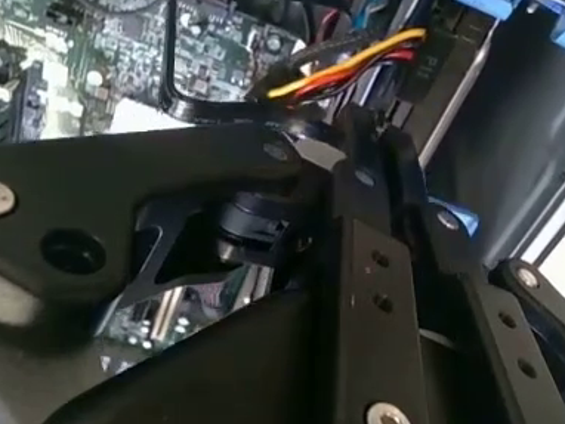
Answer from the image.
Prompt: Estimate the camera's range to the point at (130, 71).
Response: Approximately 12.9 in.

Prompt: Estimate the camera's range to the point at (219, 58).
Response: Approximately 12.4 in.

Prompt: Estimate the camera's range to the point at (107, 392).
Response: Approximately 2.6 in.

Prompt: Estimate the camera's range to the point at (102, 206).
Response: Approximately 3.2 in.

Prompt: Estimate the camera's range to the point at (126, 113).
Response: Approximately 13.3 in.

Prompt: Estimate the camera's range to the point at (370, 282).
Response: Approximately 3.3 in.

